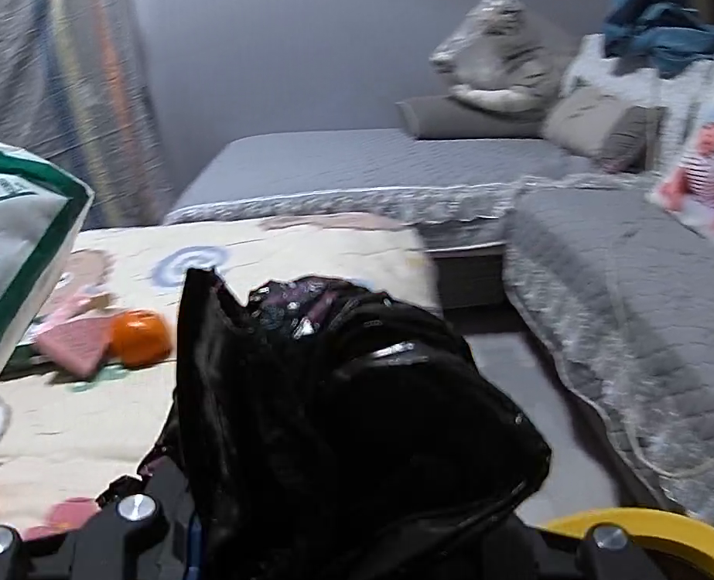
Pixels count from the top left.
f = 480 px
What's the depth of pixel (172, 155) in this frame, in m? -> Approximately 2.03 metres
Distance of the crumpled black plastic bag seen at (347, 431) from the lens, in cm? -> Approximately 7 centimetres
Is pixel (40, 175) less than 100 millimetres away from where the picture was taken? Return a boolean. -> False
